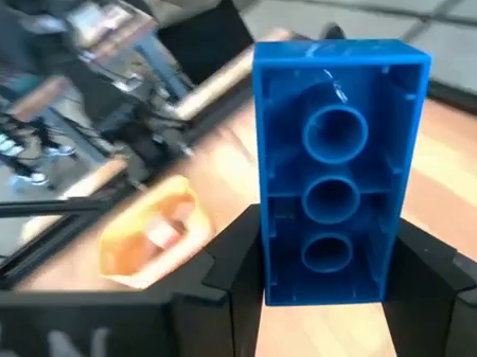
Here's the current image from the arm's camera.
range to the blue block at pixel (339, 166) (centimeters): 8.1
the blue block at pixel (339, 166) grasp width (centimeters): 3.2
